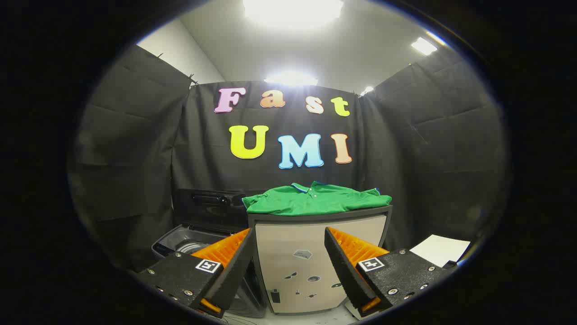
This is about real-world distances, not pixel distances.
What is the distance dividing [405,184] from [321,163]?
67.9 centimetres

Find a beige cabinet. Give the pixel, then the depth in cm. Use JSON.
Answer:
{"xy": [311, 266], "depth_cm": 31.8}

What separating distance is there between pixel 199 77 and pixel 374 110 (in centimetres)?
213.6

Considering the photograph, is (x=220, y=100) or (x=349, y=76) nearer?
(x=220, y=100)

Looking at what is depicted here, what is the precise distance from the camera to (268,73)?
2254 millimetres

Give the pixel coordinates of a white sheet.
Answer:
(439, 249)

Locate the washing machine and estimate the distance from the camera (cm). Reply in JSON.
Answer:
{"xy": [190, 241], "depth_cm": 48.0}

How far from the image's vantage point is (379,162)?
40.51 inches

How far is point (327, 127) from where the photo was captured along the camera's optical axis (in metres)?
1.221

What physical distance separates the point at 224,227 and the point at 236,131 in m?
0.876

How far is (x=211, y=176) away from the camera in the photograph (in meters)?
0.997

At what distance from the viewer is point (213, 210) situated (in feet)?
1.817

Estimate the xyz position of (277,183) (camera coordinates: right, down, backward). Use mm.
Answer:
(-122, 129, -1097)

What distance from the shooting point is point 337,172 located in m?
1.148

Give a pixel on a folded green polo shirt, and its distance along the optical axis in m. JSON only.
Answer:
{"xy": [315, 198], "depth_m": 0.450}

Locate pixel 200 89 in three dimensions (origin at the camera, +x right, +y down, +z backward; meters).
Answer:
(-0.926, -0.906, -1.046)

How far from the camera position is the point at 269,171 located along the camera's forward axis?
43.74 inches

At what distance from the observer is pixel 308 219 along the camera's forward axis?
0.326 meters

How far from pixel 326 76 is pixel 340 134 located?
1.958 m

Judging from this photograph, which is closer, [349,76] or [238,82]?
[238,82]
